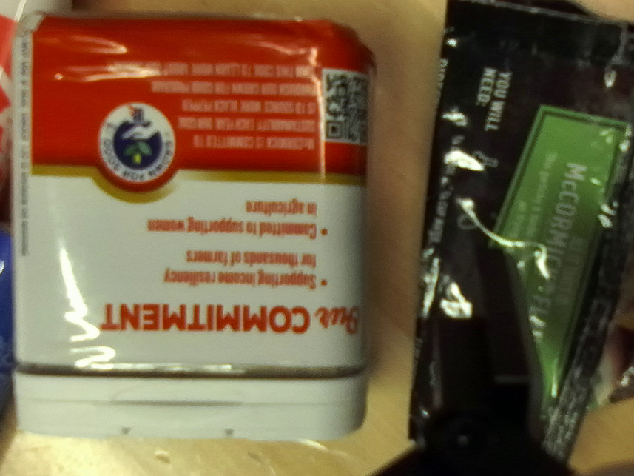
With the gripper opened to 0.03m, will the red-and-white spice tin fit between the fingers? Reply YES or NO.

NO

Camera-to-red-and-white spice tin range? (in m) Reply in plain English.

The depth is 0.150m.

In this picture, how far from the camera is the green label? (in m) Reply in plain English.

Close to 0.174m.

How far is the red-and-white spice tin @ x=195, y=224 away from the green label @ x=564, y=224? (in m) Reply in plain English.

About 0.079m, straight-line.

